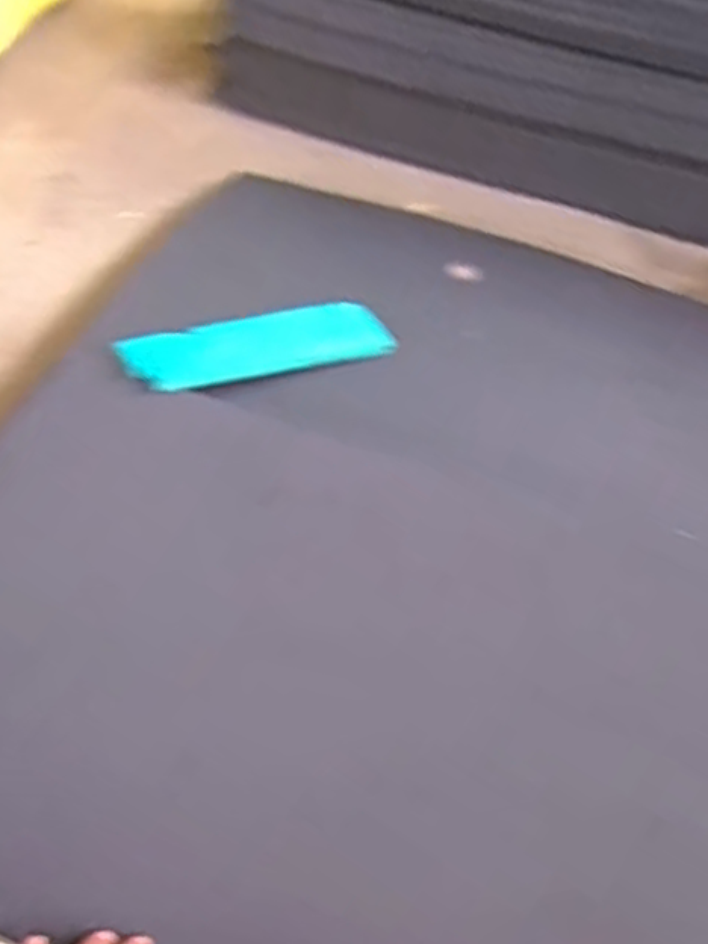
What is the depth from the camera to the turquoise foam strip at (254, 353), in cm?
101.1
